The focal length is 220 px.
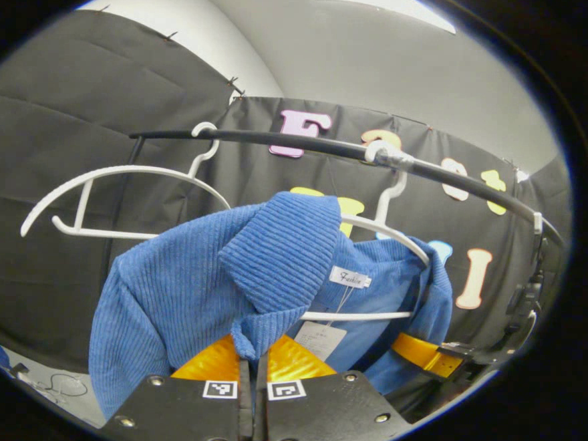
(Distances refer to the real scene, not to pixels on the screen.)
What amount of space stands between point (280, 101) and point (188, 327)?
1.375m

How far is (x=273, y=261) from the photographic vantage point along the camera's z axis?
10.9cm

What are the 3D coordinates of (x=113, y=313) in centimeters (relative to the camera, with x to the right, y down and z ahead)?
(-11.9, 7.6, 9.4)

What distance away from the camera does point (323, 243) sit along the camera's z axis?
0.399ft

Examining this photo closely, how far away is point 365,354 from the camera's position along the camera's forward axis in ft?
0.685

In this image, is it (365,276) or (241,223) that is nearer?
(241,223)

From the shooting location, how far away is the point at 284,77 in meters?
2.212

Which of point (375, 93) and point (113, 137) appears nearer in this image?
point (113, 137)

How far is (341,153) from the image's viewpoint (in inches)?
8.84

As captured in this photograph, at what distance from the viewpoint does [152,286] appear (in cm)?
11.2

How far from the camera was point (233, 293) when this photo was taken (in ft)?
0.432

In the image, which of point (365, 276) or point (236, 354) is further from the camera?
point (365, 276)

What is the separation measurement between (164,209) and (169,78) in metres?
0.829

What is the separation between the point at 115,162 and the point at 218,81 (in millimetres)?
930

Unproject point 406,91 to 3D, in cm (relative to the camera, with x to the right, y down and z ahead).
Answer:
(144.3, -166.7, 179.9)

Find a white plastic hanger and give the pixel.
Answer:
(383,229)

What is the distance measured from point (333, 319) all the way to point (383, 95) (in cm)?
285.4

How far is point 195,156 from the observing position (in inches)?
40.28
